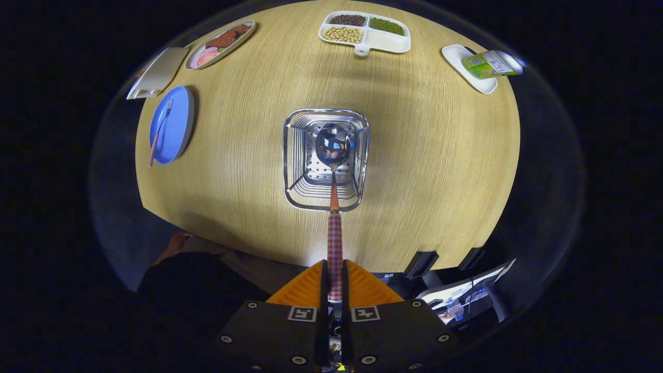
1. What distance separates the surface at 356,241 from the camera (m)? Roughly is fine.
0.29 m
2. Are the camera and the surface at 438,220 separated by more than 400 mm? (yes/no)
No
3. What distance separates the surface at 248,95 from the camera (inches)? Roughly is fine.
8 in
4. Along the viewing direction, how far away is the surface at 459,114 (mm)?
194 mm
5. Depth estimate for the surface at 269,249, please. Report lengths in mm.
317 mm
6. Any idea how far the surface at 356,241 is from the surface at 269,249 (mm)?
180 mm
